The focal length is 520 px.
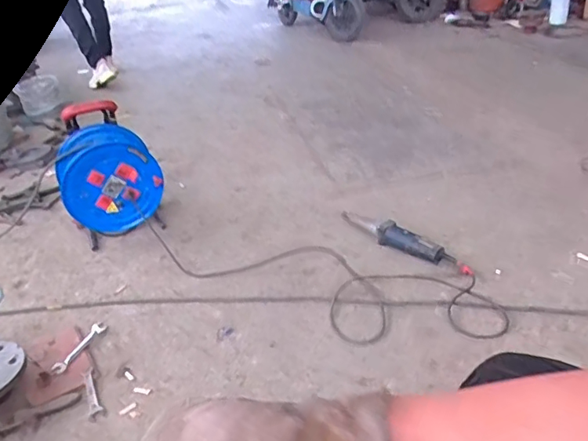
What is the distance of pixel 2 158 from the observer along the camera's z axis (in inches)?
91.92

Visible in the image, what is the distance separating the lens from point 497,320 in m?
1.22

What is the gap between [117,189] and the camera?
5.273 ft

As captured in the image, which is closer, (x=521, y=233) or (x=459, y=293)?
(x=459, y=293)

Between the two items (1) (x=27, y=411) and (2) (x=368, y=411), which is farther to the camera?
(1) (x=27, y=411)

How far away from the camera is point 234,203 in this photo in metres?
1.84

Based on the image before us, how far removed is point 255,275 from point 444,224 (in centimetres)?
60.5

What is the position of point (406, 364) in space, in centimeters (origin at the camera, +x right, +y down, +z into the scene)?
(23.4, 29.9, 108.1)

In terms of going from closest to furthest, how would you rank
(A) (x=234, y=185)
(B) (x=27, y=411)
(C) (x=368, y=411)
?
(C) (x=368, y=411)
(B) (x=27, y=411)
(A) (x=234, y=185)

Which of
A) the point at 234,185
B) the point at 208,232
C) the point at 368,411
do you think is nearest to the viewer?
the point at 368,411

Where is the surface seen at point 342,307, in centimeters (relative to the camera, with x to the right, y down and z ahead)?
(12.1, 21.7, 130.4)

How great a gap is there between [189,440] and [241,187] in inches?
64.81

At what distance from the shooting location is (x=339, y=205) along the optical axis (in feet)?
5.71

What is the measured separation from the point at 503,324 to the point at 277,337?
52.7 centimetres

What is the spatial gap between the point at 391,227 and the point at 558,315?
1.590 feet

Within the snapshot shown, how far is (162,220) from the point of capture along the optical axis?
1.78m

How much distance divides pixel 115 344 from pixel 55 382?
0.16 meters

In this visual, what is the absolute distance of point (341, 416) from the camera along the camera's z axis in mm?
314

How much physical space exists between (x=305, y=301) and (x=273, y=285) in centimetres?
12.3

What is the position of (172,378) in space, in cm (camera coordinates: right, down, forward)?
(-27.2, 35.2, 116.0)

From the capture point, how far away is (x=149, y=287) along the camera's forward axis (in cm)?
146.8

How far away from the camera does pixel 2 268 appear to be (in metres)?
1.61

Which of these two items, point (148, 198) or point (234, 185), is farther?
point (234, 185)
